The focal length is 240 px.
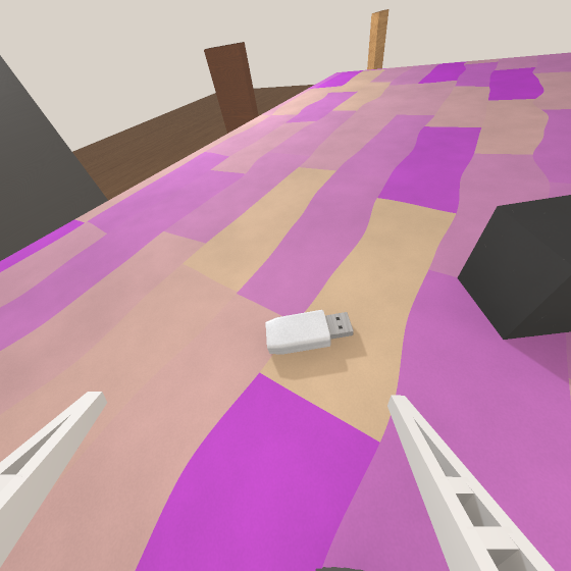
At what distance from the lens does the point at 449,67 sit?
0.479 m

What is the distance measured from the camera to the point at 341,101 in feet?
1.410

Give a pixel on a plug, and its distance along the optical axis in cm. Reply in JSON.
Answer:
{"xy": [306, 331], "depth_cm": 12.0}

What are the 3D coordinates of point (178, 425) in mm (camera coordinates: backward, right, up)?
(-108, -48, -63)

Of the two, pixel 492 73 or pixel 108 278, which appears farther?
pixel 492 73

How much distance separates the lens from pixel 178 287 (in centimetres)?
16.9

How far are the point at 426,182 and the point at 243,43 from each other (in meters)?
2.705

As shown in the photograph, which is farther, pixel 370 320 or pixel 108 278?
pixel 108 278

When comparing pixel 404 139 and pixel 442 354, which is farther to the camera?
pixel 404 139

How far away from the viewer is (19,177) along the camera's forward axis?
3.217ft

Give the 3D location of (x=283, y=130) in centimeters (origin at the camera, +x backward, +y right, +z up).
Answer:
(-36.9, -0.2, 23.7)

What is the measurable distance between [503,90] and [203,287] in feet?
1.622

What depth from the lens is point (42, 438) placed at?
0.222 feet

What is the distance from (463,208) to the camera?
0.594 feet

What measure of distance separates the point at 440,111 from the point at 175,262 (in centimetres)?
38.8

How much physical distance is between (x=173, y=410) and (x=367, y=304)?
0.368 feet

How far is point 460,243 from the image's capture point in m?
0.158

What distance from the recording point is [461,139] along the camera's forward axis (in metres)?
0.259
